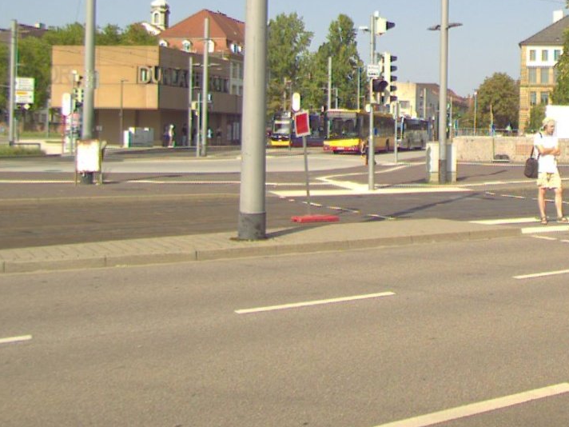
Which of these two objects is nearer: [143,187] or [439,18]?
[143,187]

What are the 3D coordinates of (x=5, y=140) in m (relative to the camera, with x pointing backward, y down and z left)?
(-44.39, -3.82, 14.23)

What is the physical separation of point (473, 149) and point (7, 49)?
26343 mm

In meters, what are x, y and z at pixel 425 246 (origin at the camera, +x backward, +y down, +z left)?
(-10.01, 0.42, -1.79)

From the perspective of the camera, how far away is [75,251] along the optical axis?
31.3 feet

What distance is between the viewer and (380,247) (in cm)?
973

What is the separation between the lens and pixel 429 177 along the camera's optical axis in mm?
24395

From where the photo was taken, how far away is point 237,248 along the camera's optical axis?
32.9 ft

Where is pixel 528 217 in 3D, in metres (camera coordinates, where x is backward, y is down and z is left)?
(-13.36, 0.12, -4.25)

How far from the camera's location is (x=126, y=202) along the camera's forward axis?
56.1 feet

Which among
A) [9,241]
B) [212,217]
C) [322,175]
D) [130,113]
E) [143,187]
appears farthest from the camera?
[130,113]

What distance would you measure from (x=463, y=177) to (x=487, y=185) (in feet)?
6.93

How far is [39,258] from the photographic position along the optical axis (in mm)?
9399

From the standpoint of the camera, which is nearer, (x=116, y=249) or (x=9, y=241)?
(x=116, y=249)

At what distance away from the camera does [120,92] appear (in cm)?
6394

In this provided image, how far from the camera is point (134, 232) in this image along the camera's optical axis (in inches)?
486

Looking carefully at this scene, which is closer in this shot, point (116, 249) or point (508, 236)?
point (116, 249)

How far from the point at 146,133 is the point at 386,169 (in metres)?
37.3

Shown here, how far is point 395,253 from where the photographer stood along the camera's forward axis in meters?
9.26

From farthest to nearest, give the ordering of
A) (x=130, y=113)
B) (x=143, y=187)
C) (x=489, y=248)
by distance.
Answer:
1. (x=130, y=113)
2. (x=143, y=187)
3. (x=489, y=248)

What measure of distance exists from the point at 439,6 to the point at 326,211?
1172 cm

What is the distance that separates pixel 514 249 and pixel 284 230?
11.2ft

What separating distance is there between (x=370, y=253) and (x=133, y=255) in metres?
2.71
